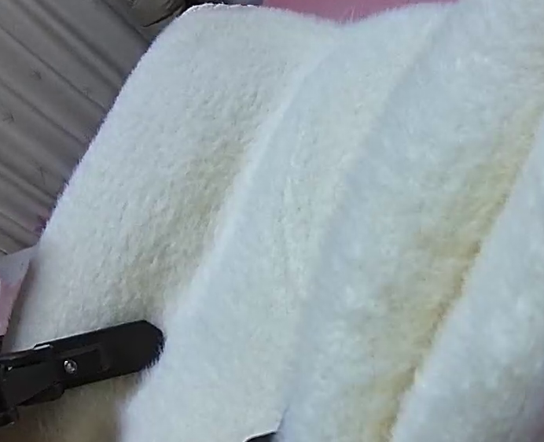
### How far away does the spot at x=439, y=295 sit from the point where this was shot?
About 7.6 centimeters

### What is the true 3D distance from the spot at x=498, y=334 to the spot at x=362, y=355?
About 2.5 centimeters

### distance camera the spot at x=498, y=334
About 6.4 centimeters

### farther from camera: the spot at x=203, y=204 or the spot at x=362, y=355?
The spot at x=203, y=204

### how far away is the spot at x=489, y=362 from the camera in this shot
About 6.3 centimeters

